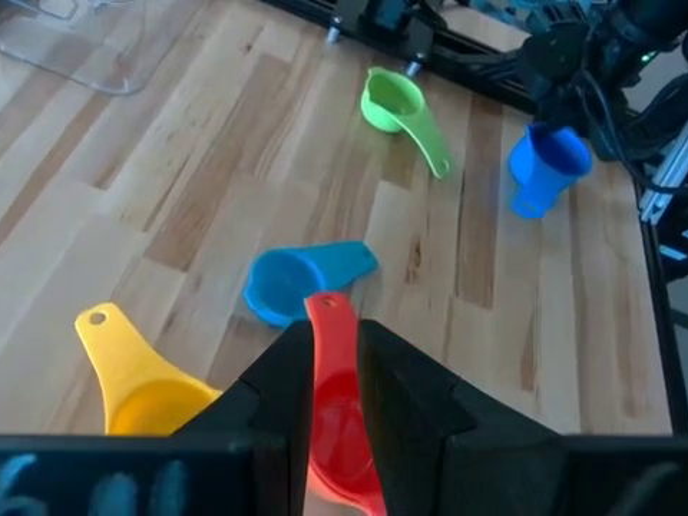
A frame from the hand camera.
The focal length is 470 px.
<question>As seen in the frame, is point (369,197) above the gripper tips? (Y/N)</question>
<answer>Y</answer>
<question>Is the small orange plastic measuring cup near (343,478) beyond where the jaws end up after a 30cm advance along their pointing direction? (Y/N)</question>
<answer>N</answer>
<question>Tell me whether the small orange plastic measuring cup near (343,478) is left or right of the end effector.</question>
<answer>right</answer>
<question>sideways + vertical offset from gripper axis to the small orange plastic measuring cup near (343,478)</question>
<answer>right: 1.8cm, down: 16.2cm</answer>
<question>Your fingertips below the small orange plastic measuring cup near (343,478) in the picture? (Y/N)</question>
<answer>N</answer>
